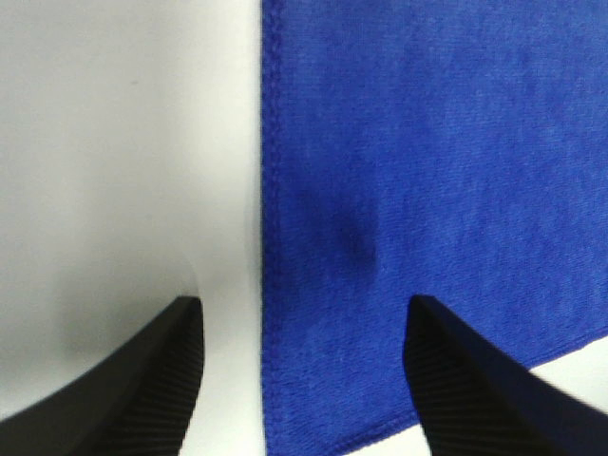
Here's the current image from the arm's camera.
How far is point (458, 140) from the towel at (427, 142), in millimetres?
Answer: 14
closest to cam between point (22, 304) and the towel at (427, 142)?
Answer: point (22, 304)
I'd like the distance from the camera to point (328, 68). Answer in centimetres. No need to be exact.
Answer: 13
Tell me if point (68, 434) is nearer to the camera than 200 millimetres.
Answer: yes
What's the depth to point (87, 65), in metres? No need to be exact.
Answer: 0.10
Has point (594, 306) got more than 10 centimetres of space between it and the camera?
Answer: yes
